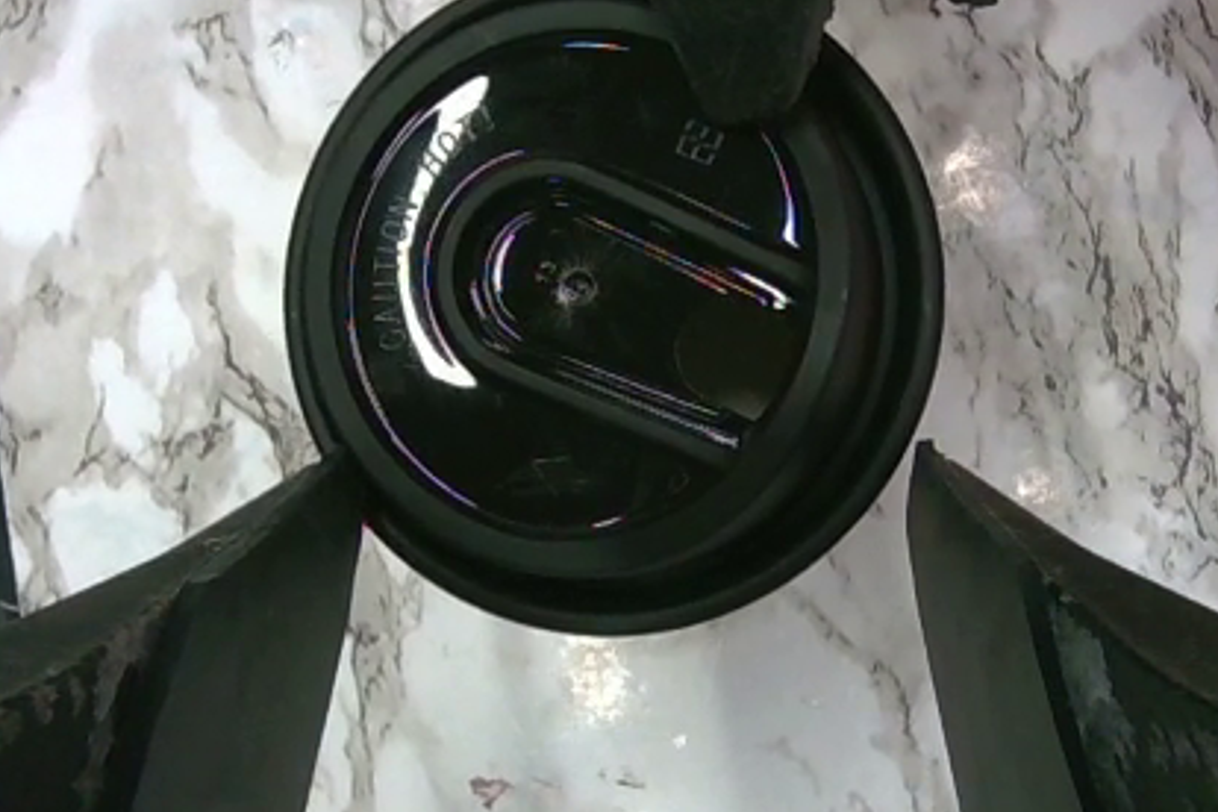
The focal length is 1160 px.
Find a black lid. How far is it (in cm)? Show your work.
Location: (613, 336)
Endpoints: (304, 189), (913, 425)
Apparent size = √((913 − 304)² + (425 − 189)²) = 653 px
Actual size ≈ 8.6 cm
Distance from the camera = focal length × actual size ÷ apparent size = 1160 × 8.6 ÷ 653 = 15.3 cm
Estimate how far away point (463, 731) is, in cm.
25.1
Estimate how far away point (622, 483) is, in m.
0.14
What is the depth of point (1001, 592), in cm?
10.8
